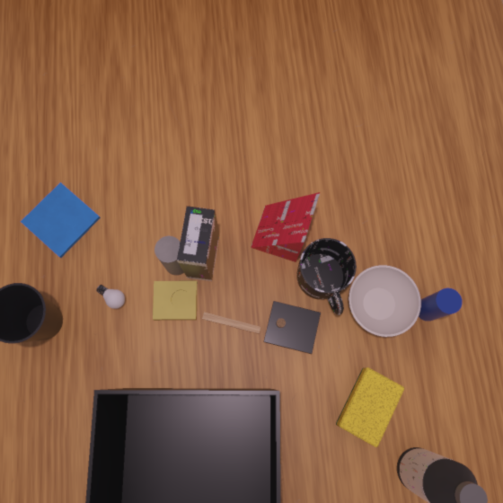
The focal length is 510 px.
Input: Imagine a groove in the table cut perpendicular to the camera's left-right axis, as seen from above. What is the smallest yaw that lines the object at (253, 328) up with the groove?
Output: 77°
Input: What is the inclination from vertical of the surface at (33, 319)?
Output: 90°
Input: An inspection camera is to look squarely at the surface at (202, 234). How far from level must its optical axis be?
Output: 90°
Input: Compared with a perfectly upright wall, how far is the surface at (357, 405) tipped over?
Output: 90°
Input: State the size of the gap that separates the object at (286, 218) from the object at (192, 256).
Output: 0.052 m
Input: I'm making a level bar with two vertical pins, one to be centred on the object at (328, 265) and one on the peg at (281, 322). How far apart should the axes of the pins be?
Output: 0.098 m
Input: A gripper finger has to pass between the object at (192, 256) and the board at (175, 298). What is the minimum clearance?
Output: 0.004 m
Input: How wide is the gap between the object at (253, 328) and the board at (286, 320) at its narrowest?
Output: 0.009 m
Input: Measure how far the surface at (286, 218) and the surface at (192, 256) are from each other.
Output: 0.158 m
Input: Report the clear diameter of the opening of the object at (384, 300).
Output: 0.100 m
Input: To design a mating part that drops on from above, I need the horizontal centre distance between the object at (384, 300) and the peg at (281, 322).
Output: 0.155 m
